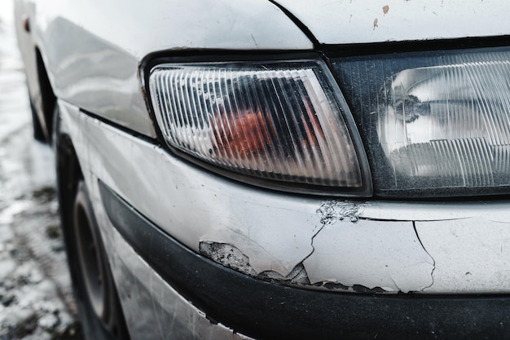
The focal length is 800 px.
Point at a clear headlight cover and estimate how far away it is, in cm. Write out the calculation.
Location: (263, 122)
Edge pixels: (149, 85), (364, 156)
Size in the image = √((364 − 149)² + (156 − 85)²) = 226 px
Physical size ≈ 22.0 cm
Depth = focal length × physical size ÷ size in the image = 800 × 22.0 ÷ 226 = 77.9 cm
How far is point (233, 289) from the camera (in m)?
0.779
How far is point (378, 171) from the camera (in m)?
0.761
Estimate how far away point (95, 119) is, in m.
0.956
